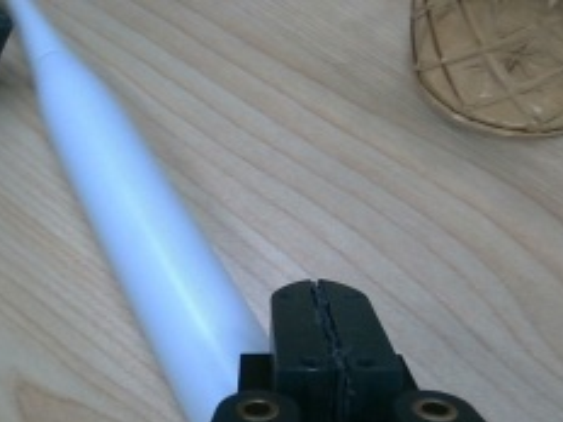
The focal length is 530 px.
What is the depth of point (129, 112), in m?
0.178
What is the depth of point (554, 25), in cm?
13.0
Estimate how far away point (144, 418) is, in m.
0.131
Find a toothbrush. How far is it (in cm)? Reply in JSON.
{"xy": [197, 321], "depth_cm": 10.4}
